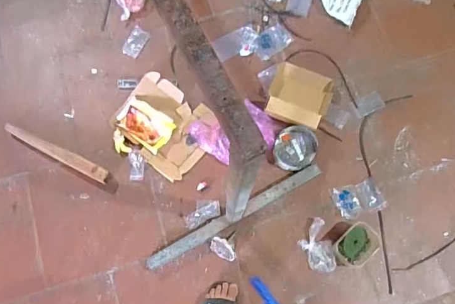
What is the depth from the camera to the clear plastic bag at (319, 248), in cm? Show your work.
Edge pixels: (312, 219), (330, 272)
Physical size across the view ≈ 18.4 cm
Size in pixels = sqrt((330 - 312)^2 + (272 - 219)^2) = 56 px
Focal length ≈ 400 px
Distance = focal length * physical size / size in pixels = 400 * 18.4 / 56 = 131.4 cm
